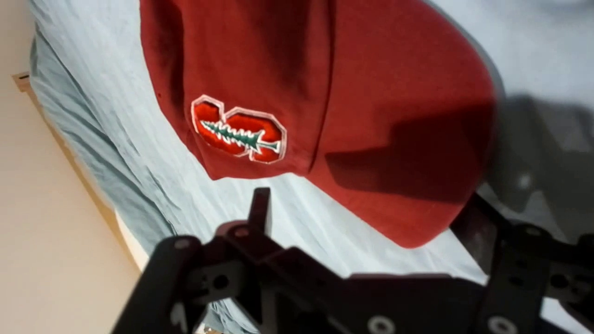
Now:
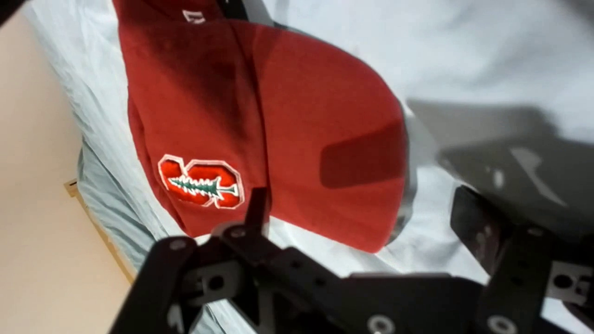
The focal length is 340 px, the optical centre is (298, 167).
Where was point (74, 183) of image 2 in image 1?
[25, 76]
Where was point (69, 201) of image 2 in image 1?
[19, 95]
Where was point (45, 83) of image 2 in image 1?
out of view
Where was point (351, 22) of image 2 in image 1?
out of view
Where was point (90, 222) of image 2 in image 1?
[44, 123]
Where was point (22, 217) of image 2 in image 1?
out of view
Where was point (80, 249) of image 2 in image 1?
[32, 150]
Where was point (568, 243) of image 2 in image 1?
on the gripper
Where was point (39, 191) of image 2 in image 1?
out of view
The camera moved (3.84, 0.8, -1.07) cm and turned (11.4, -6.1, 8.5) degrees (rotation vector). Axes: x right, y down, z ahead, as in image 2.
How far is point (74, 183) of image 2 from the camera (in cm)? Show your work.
Same point in image 1: (25, 76)
Lens distortion: small
With the camera's turn undone = (25, 76) rotated by (-11.4, 6.1, -8.5) degrees = (80, 184)
Parallax in x = 80 − 74 = 6 px, too small to triangulate
Estimated depth ≈ 185.1 cm
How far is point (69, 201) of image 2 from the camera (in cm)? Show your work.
Same point in image 1: (19, 95)
Lens distortion: small
With the camera's turn undone = (19, 95) rotated by (-11.4, 6.1, -8.5) degrees = (75, 202)
Parallax in x = 75 − 69 = 6 px, too small to triangulate
Estimated depth ≈ 177.2 cm
